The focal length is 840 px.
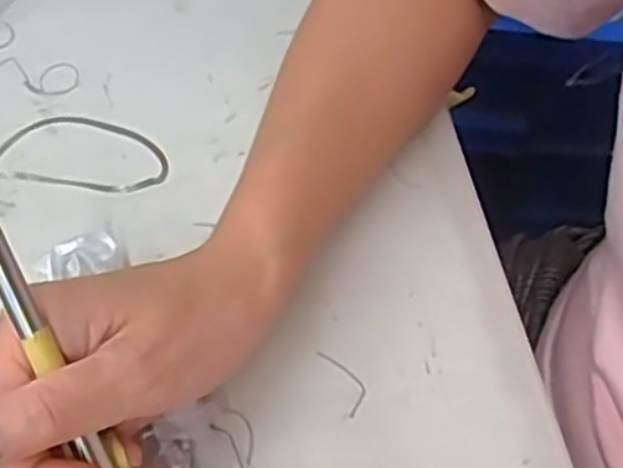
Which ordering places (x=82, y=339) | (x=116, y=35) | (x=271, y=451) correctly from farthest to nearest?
(x=116, y=35) > (x=271, y=451) > (x=82, y=339)

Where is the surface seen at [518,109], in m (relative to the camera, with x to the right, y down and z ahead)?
(0.229, -0.137, 0.926)

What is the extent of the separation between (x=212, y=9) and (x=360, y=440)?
0.27 meters

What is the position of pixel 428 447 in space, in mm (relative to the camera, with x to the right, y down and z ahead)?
(47, 85, 330)

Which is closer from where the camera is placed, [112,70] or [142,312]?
[142,312]

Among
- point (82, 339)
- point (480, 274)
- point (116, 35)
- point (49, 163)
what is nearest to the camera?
point (82, 339)

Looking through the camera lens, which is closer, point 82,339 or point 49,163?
point 82,339

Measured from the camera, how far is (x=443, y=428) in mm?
334

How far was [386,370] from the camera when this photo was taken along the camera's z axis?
1.151 feet

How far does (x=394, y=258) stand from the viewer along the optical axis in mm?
384

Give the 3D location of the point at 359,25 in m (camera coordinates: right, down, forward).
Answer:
(0.022, -0.095, 0.386)

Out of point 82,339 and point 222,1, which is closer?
point 82,339

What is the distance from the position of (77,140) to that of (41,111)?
3.6 cm

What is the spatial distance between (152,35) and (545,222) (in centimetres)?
64.3

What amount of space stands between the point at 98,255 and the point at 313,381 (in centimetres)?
10.9

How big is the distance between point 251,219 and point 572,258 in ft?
0.86

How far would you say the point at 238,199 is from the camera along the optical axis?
35.2 centimetres

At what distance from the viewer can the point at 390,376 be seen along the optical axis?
34.9 centimetres

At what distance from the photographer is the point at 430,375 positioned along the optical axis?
0.35 meters

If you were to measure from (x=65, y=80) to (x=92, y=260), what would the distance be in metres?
0.12

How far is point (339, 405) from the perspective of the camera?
0.34m

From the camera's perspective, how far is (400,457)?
12.93 inches

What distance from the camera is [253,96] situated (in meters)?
0.44
